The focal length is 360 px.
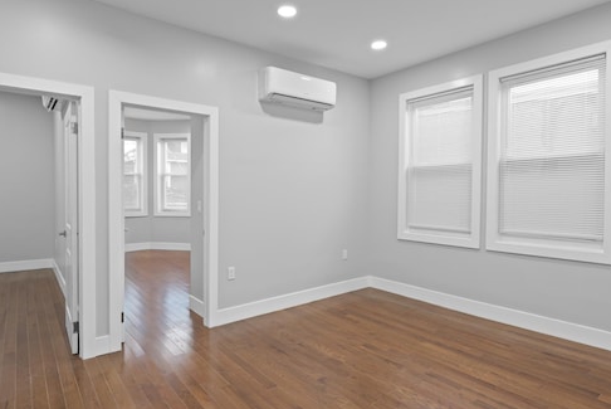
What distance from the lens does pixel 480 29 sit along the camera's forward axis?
3.53m

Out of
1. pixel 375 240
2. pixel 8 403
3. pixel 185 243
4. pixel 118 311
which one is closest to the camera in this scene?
pixel 8 403

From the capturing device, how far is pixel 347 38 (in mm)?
3713

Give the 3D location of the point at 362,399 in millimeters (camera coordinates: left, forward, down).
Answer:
(-367, 2388, 1261)

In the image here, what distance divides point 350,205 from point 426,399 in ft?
9.19

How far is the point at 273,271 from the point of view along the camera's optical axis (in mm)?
4101

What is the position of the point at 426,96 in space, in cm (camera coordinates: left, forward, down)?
(-146, 441, -131)

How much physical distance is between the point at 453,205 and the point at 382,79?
1.93 m

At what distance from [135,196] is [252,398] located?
6.62m

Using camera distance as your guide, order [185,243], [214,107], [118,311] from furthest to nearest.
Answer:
[185,243], [214,107], [118,311]

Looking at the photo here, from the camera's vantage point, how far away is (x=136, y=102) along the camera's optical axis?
309 centimetres

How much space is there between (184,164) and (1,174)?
324 cm

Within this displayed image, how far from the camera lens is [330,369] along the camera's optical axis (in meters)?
2.79

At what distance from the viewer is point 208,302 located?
141 inches

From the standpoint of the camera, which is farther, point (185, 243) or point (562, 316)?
point (185, 243)

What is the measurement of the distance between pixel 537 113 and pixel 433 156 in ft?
3.81

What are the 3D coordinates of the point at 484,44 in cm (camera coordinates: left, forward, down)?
(-188, 386, -168)

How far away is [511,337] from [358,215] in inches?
88.6

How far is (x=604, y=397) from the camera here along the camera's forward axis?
8.04ft

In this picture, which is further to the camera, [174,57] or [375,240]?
[375,240]

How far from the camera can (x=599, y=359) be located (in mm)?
2982

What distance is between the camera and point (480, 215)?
394cm

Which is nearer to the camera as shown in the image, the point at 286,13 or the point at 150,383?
the point at 150,383
